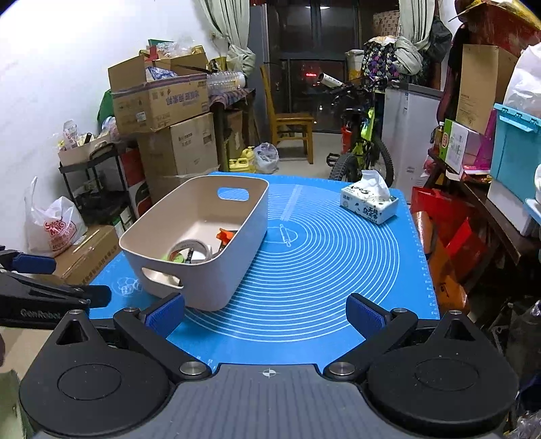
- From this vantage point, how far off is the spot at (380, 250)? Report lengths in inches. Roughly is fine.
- 20 inches.
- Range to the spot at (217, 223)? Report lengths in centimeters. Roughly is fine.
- 63 centimeters.
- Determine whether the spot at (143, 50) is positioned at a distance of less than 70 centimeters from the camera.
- No.
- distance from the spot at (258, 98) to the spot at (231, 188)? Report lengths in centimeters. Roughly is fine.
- 208 centimeters.
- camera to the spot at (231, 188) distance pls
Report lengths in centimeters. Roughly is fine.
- 64 centimeters.
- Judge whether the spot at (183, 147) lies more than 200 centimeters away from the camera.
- No.
